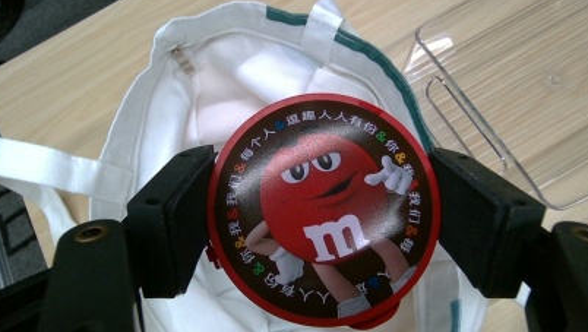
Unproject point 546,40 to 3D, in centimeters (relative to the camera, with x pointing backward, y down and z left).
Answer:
(-30.4, -12.3, -24.6)

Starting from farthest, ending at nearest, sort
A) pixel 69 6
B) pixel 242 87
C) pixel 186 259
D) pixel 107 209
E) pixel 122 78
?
pixel 69 6
pixel 122 78
pixel 242 87
pixel 107 209
pixel 186 259

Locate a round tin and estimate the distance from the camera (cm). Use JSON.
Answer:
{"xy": [322, 212], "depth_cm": 7.9}

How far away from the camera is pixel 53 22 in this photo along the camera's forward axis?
1198 mm

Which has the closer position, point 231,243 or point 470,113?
point 231,243

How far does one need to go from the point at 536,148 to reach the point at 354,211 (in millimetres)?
289

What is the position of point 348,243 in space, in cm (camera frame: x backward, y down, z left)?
(-7.7, 1.9, -1.3)

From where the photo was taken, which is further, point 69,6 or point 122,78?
point 69,6

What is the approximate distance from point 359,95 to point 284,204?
0.603 ft

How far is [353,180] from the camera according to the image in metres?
0.080

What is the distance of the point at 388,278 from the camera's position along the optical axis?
0.247 feet

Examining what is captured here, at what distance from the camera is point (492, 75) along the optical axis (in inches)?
11.85

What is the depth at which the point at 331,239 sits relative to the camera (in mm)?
77

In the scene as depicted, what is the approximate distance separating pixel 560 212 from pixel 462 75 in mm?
148

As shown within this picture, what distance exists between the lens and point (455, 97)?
0.299 metres

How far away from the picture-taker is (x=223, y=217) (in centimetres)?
8.2

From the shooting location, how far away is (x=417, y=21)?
0.322 metres

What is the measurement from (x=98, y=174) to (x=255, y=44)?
15.5 centimetres
